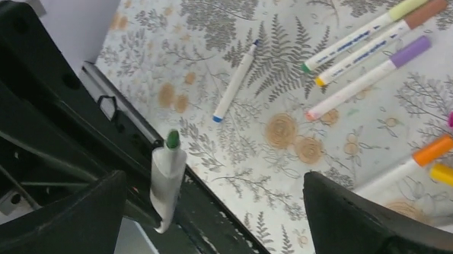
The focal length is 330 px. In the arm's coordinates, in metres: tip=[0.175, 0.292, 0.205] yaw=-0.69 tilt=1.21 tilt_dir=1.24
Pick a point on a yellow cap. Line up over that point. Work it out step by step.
Yellow cap: pixel (445, 175)
Where the gripper would land: (369, 187)
Error right in the image: about 0.059 m
Error up in the image: about 0.007 m
Image right, in the arm's axes = (cos(yaw), sin(yaw)) = (cos(-0.69), sin(-0.69)) = (0.771, -0.637)
Image up, in the arm's axes = (-sin(yaw), cos(yaw)) = (0.637, 0.771)
Move = error right * image right + error up * image up = 0.059 * (0.771, -0.637) + 0.007 * (0.637, 0.771) = (0.050, -0.032) m
Target = tip + move = (0.175, 0.292) + (0.050, -0.032) = (0.225, 0.260) m
Length of the move = sqrt(0.050^2 + (-0.032)^2) = 0.059 m
Lined up before the move (within 0.02 m)? 0.059 >= 0.02, so no
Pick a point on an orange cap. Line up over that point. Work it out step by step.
Orange cap: pixel (438, 148)
Where the gripper would land: (369, 187)
Error right in the image: about 0.057 m
Error up in the image: about 0.029 m
Image right, in the arm's axes = (cos(yaw), sin(yaw)) = (cos(-0.69), sin(-0.69)) = (0.771, -0.637)
Image up, in the arm's axes = (-sin(yaw), cos(yaw)) = (0.637, 0.771)
Move = error right * image right + error up * image up = 0.057 * (0.771, -0.637) + 0.029 * (0.637, 0.771) = (0.062, -0.014) m
Target = tip + move = (0.175, 0.292) + (0.062, -0.014) = (0.237, 0.278) m
Length of the move = sqrt(0.062^2 + (-0.014)^2) = 0.064 m
Lined up before the move (within 0.02 m)? 0.064 >= 0.02, so no
